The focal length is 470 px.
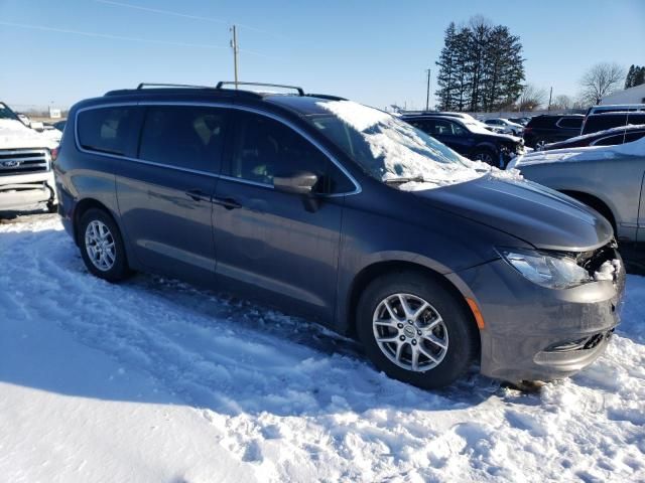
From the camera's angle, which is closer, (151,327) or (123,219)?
(151,327)

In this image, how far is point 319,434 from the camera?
8.19 ft

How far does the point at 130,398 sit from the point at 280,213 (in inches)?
57.1

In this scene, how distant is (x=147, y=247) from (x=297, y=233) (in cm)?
165

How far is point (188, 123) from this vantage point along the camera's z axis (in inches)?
151

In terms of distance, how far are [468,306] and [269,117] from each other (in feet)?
6.17

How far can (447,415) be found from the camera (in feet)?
8.81

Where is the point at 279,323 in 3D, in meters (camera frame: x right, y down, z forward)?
(-0.34, 0.65, 3.73)

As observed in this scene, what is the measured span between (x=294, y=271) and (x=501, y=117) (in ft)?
189

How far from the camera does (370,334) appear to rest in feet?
9.89

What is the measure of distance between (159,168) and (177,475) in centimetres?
253

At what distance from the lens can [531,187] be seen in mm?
3586

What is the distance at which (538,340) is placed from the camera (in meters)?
2.60

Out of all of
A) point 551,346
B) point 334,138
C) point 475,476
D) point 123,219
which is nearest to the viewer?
point 475,476

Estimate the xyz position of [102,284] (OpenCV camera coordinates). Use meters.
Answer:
(-2.07, 0.40, 4.45)

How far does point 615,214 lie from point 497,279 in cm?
336

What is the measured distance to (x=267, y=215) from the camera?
328 cm

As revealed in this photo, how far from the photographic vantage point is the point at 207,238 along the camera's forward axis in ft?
11.9

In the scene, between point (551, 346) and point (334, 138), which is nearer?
point (551, 346)

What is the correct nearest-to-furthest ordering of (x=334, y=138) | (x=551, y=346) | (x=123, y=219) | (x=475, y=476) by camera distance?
(x=475, y=476) < (x=551, y=346) < (x=334, y=138) < (x=123, y=219)

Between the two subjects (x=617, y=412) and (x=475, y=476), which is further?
(x=617, y=412)

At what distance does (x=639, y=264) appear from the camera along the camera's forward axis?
5148 mm

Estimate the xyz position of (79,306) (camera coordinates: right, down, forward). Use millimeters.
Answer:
(-2014, 538, 3926)
